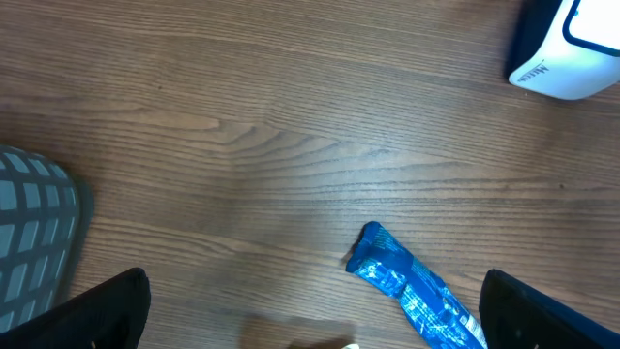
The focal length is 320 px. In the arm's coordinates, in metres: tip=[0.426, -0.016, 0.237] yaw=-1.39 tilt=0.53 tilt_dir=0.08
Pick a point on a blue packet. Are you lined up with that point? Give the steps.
Blue packet: at (382, 262)
Where the gripper would land: (297, 223)
Offset right in the image ≈ 0.082 m
Offset up in the image ≈ -0.035 m
Image right, in the arm's axes = (cos(yaw), sin(yaw)) = (cos(-1.39), sin(-1.39)) = (0.180, -0.984)
Image up, in the arm's axes = (-sin(yaw), cos(yaw)) = (0.984, 0.180)
Move = offset right × image right + offset up × image up = 0.082 × (0.180, -0.984) + (-0.035) × (0.984, 0.180) = (-0.020, -0.087) m
Goal = tip + move = (0.426, -0.016) + (-0.020, -0.087) = (0.406, -0.103) m
Distance to move = √((-0.020)² + (-0.087)²) = 0.089 m
Lined up (within 0.02 m)? 0.089 ≥ 0.02, so no
